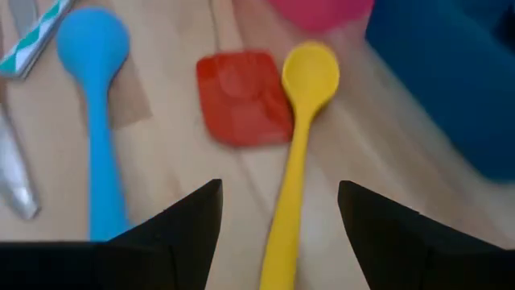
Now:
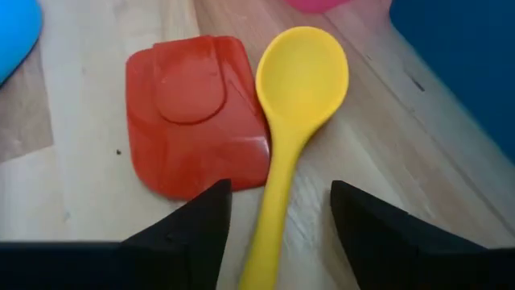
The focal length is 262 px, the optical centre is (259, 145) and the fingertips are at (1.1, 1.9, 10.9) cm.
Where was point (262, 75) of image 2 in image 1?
[287, 74]
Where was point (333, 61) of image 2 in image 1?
[329, 65]
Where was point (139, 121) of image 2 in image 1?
[210, 100]
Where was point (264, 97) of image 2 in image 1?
[288, 85]
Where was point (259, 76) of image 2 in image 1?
[285, 75]
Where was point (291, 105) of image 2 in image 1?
[305, 92]
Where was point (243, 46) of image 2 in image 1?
[272, 56]
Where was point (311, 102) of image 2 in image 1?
[317, 91]
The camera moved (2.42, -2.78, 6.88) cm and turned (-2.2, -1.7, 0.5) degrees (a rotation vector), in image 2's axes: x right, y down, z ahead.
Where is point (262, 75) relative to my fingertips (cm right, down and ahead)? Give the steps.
Match in image 1: (287, 74)
Lens distortion: small
Corrected for the turn = (287, 74) rotated by (2.2, 1.7, -0.5) degrees = (295, 63)
Shift in x = 295 - 262 = 33 px
Pixels from centre = 295 - 259 = 36 px
Depth = (focal length × move right - pixels from centre × move ahead) / shift = (262 × 2.42 - 36 × 6.88) / 33 = (634.04 - 247.68) / 33 = 386.36 / 33 = 11.7 cm
Right of the camera = (x - centre x) × depth / focal length = (262 - 259) × 11.7 / 262 = 0.1 cm
Down from the camera = (y - centre y) × depth / focal length = (75 - 145) × 11.7 / 262 = -3.1 cm
From the fingertips = (right, down, depth) - fingertips = (0.1, -3.1, 11.7) - (1.1, 1.9, 10.9) = (-1.0, -5.0, 0.8) cm
Between the fingers? no
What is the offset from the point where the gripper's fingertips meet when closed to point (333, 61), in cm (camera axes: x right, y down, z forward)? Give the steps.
Match in image 1: (329, 65)
Lens distortion: small
Corrected for the turn = (329, 65) rotated by (2.2, 1.7, -0.5) degrees = (338, 52)
Shift in y = 52 - 61 = -9 px, too small to triangulate
Estimated depth ≈ 12.1 cm
Right of the camera = (x - centre x) × depth / focal length = (333 - 259) × 12.1 / 262 = 3.4 cm
Down from the camera = (y - centre y) × depth / focal length = (61 - 145) × 12.1 / 262 = -3.9 cm
From the fingertips = (right, down, depth) - fingertips = (3.4, -3.9, 12.1) - (1.1, 1.9, 10.9) = (2.3, -5.8, 1.2) cm
Between the fingers? no
